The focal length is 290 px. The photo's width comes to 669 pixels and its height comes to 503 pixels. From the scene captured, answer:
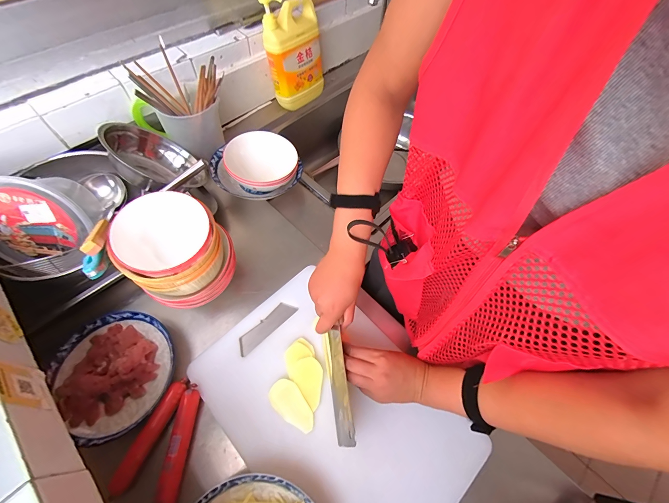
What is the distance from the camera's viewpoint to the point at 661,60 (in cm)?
15.4

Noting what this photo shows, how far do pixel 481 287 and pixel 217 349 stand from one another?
0.436 metres

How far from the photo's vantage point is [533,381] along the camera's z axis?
0.315 m

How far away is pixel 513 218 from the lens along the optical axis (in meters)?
0.219

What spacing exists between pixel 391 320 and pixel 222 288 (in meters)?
0.324

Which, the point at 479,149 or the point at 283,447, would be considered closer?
the point at 479,149

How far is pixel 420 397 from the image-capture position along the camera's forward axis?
42.0 cm

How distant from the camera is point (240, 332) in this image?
1.739 ft

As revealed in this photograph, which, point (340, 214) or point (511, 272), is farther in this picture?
point (340, 214)

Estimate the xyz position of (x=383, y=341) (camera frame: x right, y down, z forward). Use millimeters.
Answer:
(95, 176, 567)

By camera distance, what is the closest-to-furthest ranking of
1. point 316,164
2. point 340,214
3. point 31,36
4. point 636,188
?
point 636,188 < point 340,214 < point 31,36 < point 316,164

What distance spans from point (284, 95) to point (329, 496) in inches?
34.08

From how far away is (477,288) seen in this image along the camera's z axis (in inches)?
12.72

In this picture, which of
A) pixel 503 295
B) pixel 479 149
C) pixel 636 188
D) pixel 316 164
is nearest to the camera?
pixel 636 188

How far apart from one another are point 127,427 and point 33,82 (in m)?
0.633

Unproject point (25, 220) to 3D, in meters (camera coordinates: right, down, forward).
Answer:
(-0.487, -0.049, 0.457)

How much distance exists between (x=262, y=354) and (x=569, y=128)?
0.503m

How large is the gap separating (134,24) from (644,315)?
2.903ft

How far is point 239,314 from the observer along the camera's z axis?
21.66 inches

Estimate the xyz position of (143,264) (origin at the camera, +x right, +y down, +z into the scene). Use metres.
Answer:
(-0.298, 0.021, 0.452)

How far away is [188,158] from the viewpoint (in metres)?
0.613

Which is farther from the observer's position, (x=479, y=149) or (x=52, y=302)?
(x=52, y=302)

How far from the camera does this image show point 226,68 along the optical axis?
700 mm
